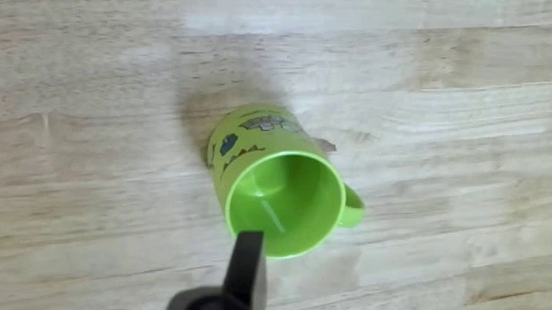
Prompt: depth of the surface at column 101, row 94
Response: around 42.6 cm

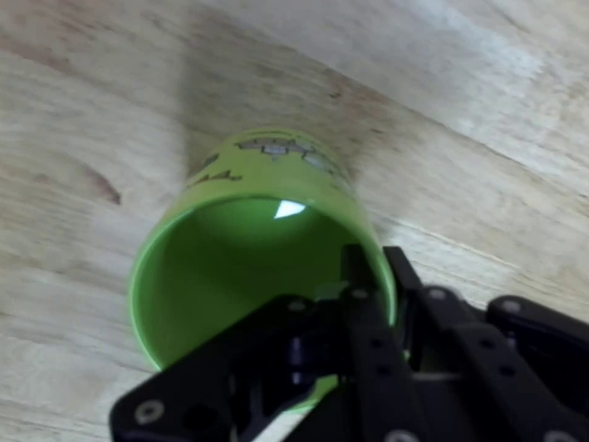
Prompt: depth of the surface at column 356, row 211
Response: around 15.6 cm

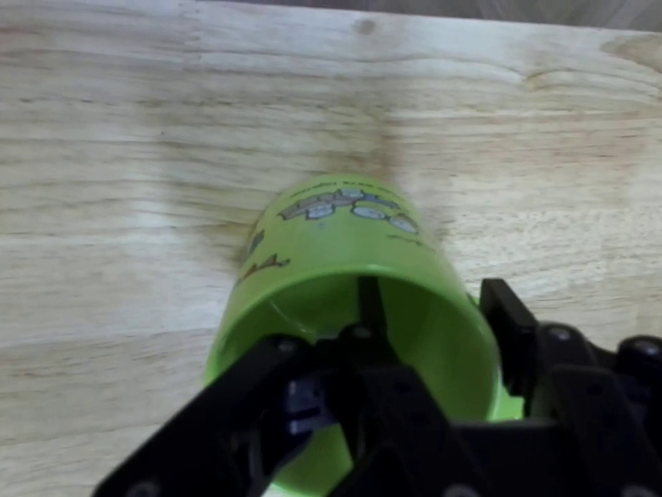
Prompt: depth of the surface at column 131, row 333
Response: around 23.0 cm

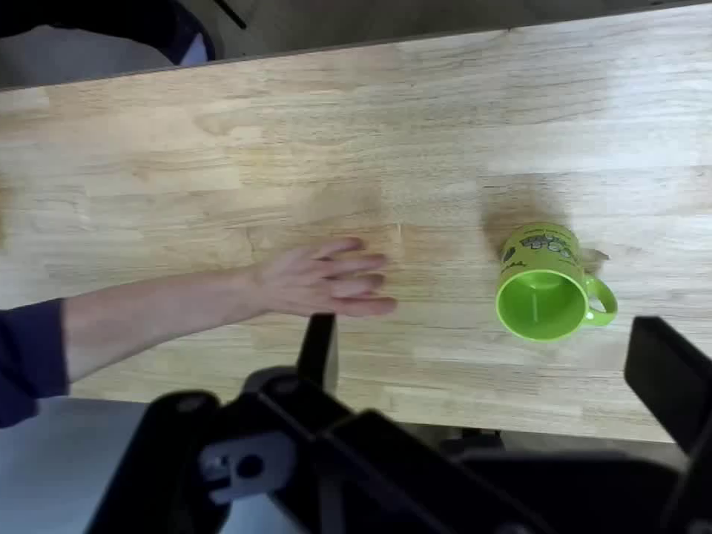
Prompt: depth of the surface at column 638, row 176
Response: around 51.3 cm

